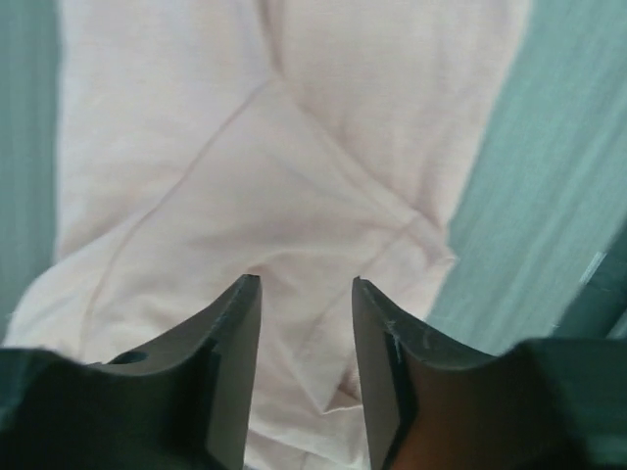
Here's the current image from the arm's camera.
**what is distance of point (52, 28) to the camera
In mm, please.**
204

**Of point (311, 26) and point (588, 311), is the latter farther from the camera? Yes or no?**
yes

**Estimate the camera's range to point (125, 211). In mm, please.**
217

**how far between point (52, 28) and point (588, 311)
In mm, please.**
331

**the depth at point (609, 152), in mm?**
171

